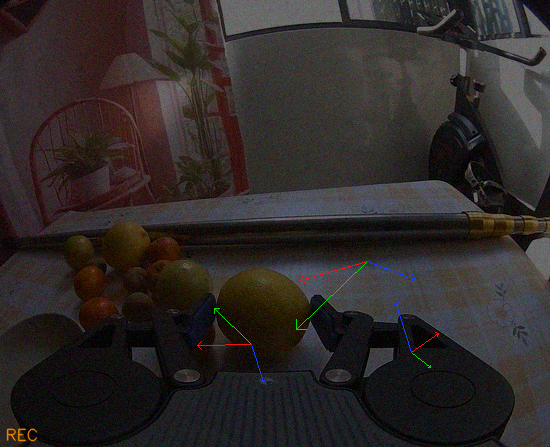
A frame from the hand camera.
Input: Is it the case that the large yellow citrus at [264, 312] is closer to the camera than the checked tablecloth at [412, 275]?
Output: Yes
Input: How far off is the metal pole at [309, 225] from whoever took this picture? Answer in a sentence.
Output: In this image, the depth of the metal pole at [309, 225] is roughly 25.1 centimetres.
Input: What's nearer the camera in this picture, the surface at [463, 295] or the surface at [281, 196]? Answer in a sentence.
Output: In this photo, of the surface at [463, 295] and the surface at [281, 196], the one closer to the camera is the surface at [463, 295].
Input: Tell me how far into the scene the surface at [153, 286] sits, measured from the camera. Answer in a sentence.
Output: From the viewpoint of this photo, the surface at [153, 286] is 21.7 centimetres away.
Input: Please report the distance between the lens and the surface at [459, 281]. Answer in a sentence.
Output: The camera sees the surface at [459, 281] at a depth of 17.6 centimetres.
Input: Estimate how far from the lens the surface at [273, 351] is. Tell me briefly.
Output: The depth of the surface at [273, 351] is 12.2 centimetres.
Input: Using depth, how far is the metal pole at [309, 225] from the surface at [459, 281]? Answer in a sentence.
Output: Measured in 3D, the distance from the metal pole at [309, 225] to the surface at [459, 281] is 15.6 centimetres.
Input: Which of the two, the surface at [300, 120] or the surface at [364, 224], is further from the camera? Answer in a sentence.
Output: Of the two, the surface at [300, 120] and the surface at [364, 224], the farther is the surface at [300, 120].
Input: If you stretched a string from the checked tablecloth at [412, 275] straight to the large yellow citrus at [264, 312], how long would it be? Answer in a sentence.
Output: The Euclidean distance from the checked tablecloth at [412, 275] to the large yellow citrus at [264, 312] measures 15.2 centimetres.
